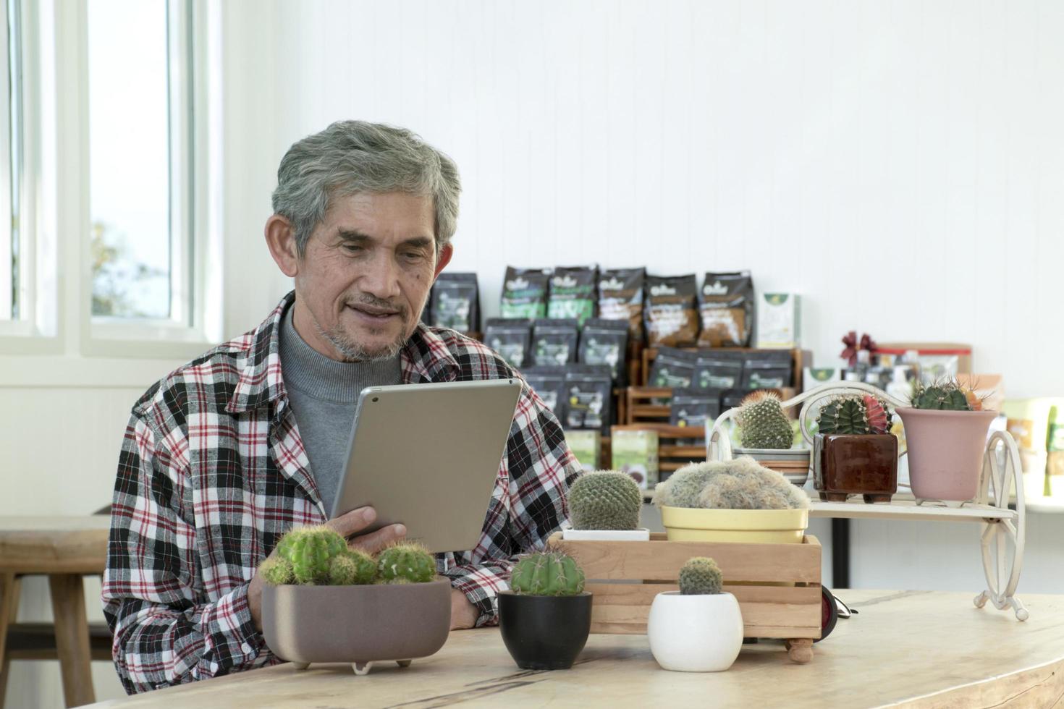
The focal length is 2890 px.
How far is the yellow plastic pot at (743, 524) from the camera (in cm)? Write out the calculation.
Endpoints: (662, 524), (807, 526)
True size ≈ 13.8 cm
Size in the image = sqrt((807 - 662)^2 + (526 - 524)^2) = 145 px
Distance = focal length * true size / size in the image = 2890 * 13.8 / 145 = 275.0 cm
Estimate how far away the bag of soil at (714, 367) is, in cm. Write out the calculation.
Endpoints: (693, 369), (743, 369)
True size ≈ 11.3 cm
Size in the image = 743 - 693 = 50 px
Distance = focal length * true size / size in the image = 2890 * 11.3 / 50 = 653.1 cm
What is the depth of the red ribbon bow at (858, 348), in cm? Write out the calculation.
Endpoints: (841, 351), (877, 351)
True size ≈ 8.0 cm
Size in the image = 877 - 841 = 36 px
Distance = focal length * true size / size in the image = 2890 * 8.0 / 36 = 642.2 cm
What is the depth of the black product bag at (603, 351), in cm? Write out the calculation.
Endpoints: (616, 320), (617, 385)
True size ≈ 15.5 cm
Size in the image = sqrt((617 - 616)^2 + (385 - 320)^2) = 65 px
Distance = focal length * true size / size in the image = 2890 * 15.5 / 65 = 689.2 cm
